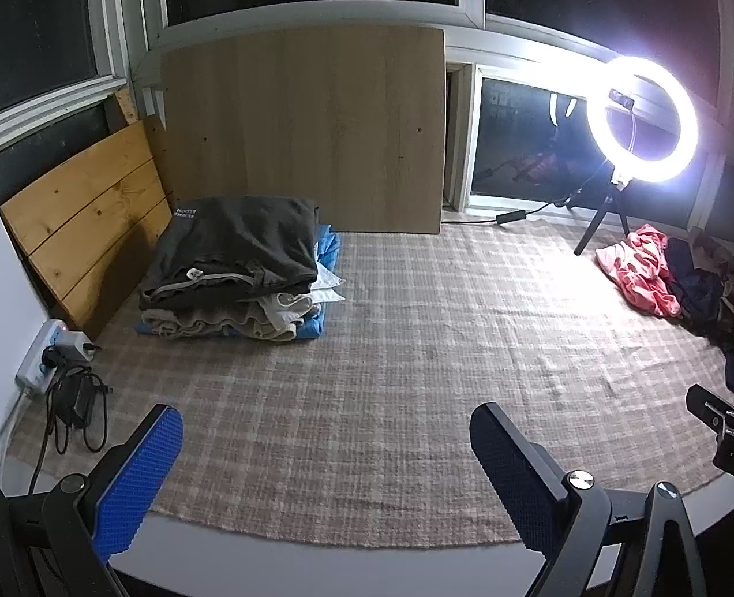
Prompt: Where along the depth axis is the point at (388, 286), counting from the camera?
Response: 55.1 cm

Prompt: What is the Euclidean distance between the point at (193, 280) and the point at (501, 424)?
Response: 42.1 cm

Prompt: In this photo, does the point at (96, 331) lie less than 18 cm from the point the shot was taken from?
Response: no

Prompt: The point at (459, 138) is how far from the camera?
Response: 66.5 cm

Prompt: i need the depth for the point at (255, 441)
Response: 34.4 cm

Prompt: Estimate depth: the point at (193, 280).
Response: 41.6 cm

